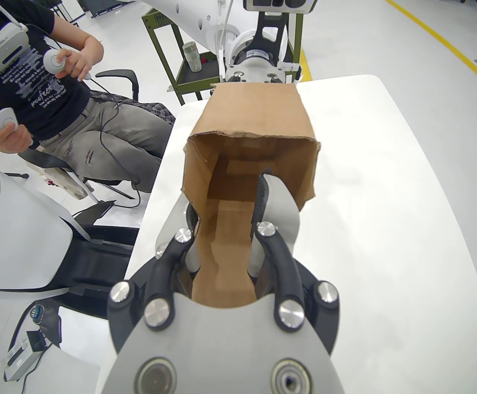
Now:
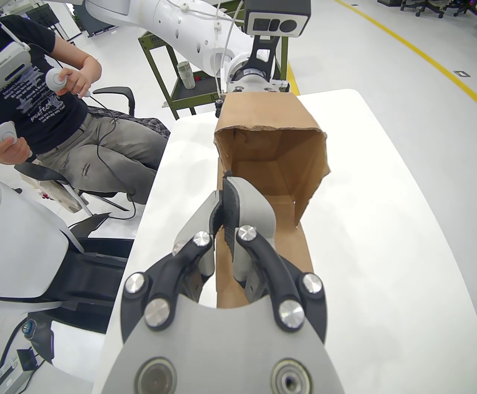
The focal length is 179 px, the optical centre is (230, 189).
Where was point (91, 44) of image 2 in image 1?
[95, 25]
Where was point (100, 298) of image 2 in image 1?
[106, 284]
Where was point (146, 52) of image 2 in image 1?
[150, 31]
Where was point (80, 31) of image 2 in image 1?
[83, 12]
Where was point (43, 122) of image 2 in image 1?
[44, 107]
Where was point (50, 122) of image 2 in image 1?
[51, 107]
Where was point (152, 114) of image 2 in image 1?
[156, 98]
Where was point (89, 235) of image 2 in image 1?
[95, 223]
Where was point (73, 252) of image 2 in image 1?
[79, 239]
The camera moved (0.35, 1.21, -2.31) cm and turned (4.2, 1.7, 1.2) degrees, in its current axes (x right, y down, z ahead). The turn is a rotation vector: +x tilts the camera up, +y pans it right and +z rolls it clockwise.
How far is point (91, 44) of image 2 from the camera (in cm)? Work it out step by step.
In image 1: (95, 25)
Lens distortion: too large to triangulate
Estimated depth ~ 390.3 cm
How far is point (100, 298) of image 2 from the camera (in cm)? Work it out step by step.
In image 1: (106, 284)
Lens distortion: too large to triangulate
Estimated depth ~ 63.1 cm
